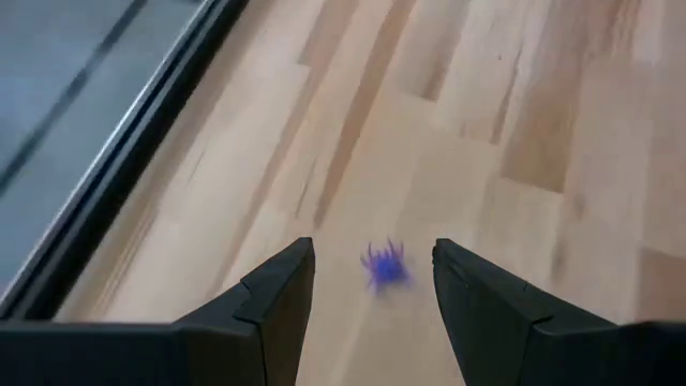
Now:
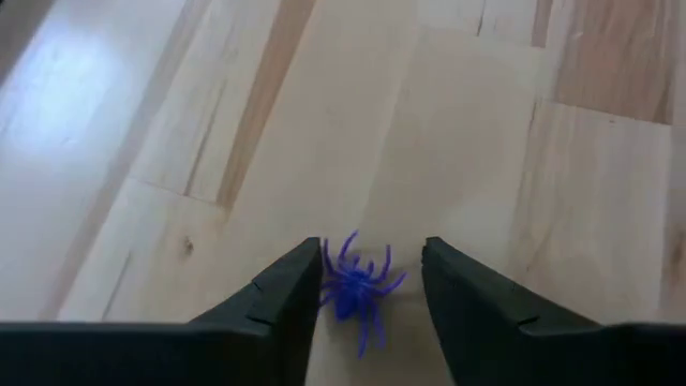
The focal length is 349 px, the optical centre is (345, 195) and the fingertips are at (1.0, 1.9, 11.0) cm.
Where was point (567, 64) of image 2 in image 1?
[509, 155]
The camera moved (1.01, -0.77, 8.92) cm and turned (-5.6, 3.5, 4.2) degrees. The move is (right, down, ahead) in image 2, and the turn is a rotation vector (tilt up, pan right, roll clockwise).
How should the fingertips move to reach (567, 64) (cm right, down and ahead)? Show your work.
Match in image 1: (509, 155)
Lens distortion: small
Corrected for the turn = (509, 155) rotated by (5.6, -3.5, -4.2) degrees = (482, 110)
Disparity in x = 482 - 567 = -85 px
Pixels from centre = 482 - 345 = 137 px
Depth = (focal length * move right - pixels from centre * move ahead) / disparity = (349 * 1.01 - 137 * 8.92) / (-85) = (352.49 - 1222.04) / (-85) = -869.55 / (-85) = 10.2 cm
Right of the camera = (x - centre x) * depth / focal length = (567 - 345) * 10.2 / 349 = 6.5 cm
Down from the camera = (y - centre y) * depth / focal length = (64 - 195) * 10.2 / 349 = -3.8 cm
From the fingertips = (right, down, depth) - fingertips = (6.5, -3.8, 10.2) - (1.0, 1.9, 11.0) = (5.5, -5.7, -0.8) cm
Between the fingers? no
